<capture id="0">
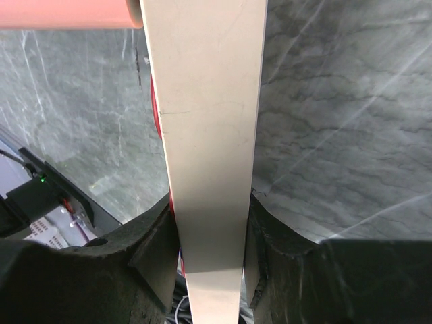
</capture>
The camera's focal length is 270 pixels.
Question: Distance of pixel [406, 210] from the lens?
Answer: 10.5 centimetres

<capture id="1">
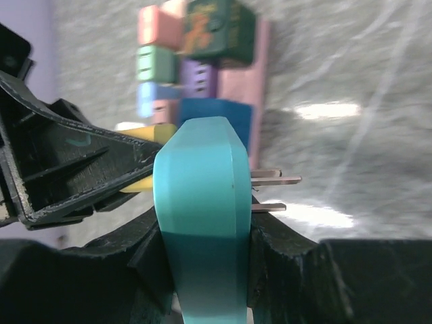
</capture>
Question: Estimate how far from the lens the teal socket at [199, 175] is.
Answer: 8.3 centimetres

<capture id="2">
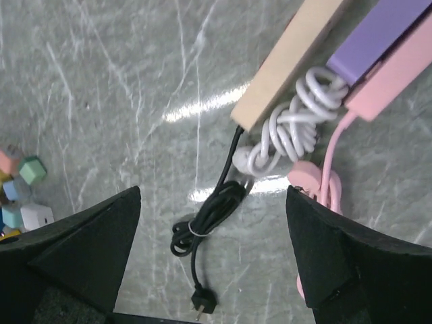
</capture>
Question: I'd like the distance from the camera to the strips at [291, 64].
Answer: 24.8 centimetres

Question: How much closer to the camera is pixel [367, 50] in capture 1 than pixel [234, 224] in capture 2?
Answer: 13.6 centimetres

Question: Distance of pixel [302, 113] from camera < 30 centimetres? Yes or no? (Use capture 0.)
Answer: yes

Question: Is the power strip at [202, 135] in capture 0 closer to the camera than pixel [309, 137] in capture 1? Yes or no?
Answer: yes

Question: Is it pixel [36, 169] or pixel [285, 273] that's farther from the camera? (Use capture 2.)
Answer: pixel [36, 169]

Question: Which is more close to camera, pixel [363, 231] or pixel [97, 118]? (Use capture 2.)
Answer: pixel [363, 231]

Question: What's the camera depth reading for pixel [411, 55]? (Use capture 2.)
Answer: 21.1 centimetres

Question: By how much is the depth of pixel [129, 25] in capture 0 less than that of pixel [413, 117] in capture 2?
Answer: 18.9 centimetres

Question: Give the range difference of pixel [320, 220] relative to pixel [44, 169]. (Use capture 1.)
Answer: 11.5 centimetres

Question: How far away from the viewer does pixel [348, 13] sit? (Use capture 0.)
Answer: 8.2 centimetres

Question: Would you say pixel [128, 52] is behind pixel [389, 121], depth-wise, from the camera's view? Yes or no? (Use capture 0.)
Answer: yes

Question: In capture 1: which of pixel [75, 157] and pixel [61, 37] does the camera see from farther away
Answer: pixel [61, 37]

